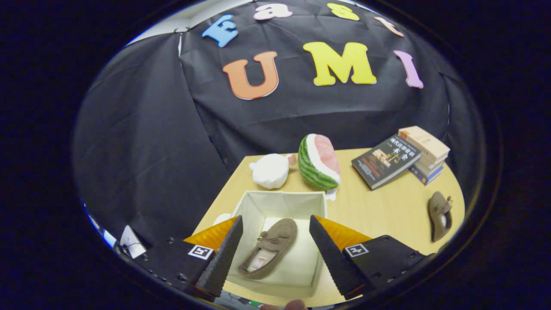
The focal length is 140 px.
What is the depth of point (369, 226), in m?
0.286
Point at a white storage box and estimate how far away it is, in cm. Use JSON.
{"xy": [264, 207], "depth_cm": 36.0}
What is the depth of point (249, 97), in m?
0.711
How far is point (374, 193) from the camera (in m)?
0.386
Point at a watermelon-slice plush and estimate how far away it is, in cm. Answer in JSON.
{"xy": [318, 162], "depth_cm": 44.0}
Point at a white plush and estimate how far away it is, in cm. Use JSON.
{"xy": [270, 168], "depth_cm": 49.1}
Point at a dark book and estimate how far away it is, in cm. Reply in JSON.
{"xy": [389, 158], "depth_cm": 40.8}
